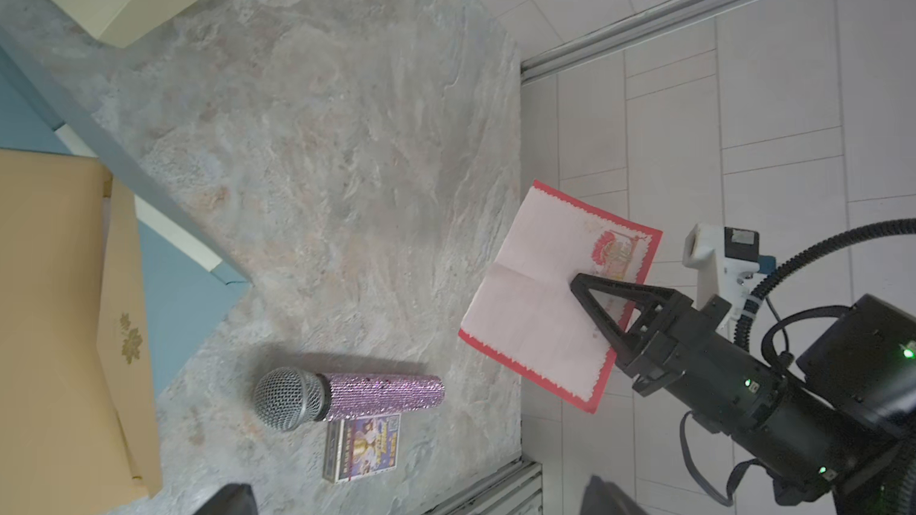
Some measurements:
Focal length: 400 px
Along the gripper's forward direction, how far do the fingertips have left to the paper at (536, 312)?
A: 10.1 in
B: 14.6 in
A
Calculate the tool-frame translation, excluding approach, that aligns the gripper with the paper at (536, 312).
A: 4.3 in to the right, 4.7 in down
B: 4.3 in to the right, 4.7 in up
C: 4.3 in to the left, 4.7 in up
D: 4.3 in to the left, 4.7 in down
A
